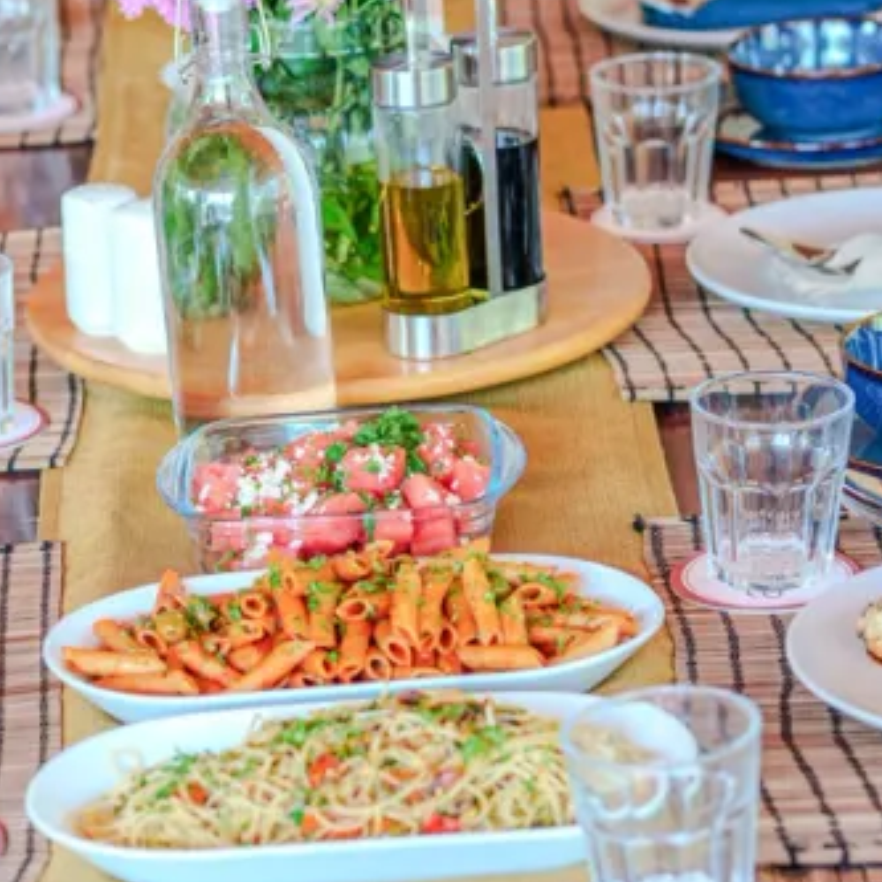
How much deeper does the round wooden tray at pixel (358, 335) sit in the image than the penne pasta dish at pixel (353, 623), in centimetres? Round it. 44 cm.
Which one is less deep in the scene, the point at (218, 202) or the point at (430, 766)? The point at (430, 766), by the look of it.
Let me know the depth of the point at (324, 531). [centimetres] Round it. Its depth is about 233 cm.
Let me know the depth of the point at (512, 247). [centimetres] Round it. 264 cm, roughly.
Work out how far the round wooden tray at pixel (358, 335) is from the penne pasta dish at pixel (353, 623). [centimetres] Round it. Somewhere around 47 cm.
